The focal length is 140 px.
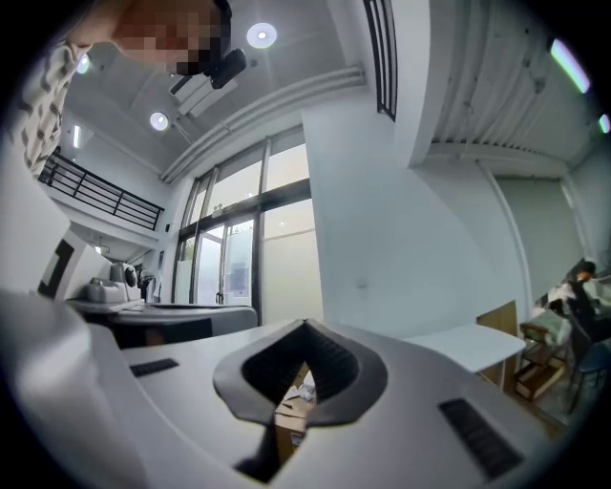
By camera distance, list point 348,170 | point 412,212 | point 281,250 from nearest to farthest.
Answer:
point 412,212 → point 348,170 → point 281,250

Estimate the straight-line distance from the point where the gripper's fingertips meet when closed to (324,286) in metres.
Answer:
1.21

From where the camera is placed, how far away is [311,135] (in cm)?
190.8

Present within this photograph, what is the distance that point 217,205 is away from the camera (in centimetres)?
244.5

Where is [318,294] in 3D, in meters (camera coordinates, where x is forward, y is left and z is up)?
(1.581, -0.132, -0.560)

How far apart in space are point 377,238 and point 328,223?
48.6 centimetres

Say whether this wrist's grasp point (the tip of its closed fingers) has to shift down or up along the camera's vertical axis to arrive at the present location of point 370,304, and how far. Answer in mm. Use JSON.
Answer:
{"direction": "down", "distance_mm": 443}

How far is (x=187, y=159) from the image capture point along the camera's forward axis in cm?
286.5

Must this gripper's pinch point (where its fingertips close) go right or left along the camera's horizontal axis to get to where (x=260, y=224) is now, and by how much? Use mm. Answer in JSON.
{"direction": "left", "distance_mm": 675}

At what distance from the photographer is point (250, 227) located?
2.16 metres

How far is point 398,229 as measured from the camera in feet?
3.91

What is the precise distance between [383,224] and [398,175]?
64.0 centimetres

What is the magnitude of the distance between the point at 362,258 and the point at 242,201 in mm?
2039

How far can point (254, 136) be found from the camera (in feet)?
8.88

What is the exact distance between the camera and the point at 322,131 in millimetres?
1869

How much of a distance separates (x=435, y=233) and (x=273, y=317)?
78.47 inches

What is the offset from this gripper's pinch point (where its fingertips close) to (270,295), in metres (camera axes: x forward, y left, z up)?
(1.661, 0.456, -0.594)

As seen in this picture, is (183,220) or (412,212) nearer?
(412,212)

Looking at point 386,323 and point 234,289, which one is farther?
point 234,289

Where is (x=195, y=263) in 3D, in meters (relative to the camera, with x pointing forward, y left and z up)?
(2.318, 2.102, -0.337)

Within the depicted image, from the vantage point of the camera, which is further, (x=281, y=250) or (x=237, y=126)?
(x=237, y=126)

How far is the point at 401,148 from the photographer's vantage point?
1309 millimetres

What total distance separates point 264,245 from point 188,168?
3696mm

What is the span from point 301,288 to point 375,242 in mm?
980

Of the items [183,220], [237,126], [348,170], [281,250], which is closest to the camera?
[348,170]

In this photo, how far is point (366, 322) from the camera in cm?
107.6

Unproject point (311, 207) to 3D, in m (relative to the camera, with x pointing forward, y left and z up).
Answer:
(1.930, -0.068, 0.513)
